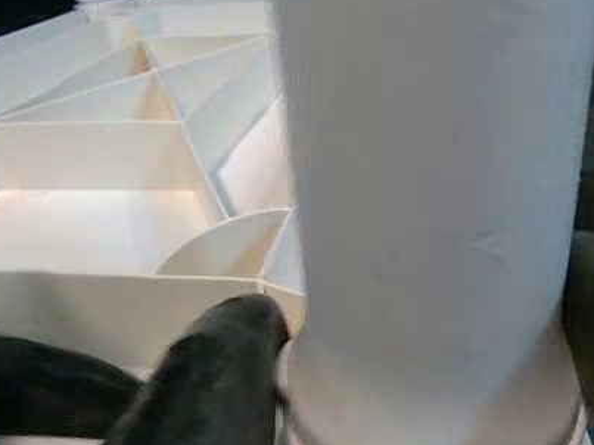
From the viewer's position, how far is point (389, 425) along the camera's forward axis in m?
0.076

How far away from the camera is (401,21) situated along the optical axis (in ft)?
0.183

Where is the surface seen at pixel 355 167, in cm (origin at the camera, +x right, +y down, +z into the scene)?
(0.6, -0.6, 6.3)

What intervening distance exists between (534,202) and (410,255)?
0.015 metres

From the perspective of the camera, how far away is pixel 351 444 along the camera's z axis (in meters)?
0.079

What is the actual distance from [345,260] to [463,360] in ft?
0.063

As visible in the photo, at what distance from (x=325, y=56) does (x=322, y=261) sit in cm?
2.5

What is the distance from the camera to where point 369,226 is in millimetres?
66

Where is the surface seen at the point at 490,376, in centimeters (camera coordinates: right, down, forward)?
(2.4, 1.9, 7.2)

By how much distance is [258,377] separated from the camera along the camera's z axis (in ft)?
0.262

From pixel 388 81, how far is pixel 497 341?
3.4 cm

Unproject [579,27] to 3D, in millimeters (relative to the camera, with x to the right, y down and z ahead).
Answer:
(29, -20, 58)

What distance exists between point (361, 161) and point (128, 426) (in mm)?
37

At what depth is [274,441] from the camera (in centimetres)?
8.5

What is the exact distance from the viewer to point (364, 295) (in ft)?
0.231

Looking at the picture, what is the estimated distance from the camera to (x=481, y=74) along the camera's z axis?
5.6cm

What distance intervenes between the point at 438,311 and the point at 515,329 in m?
0.011

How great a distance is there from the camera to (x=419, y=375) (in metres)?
0.073
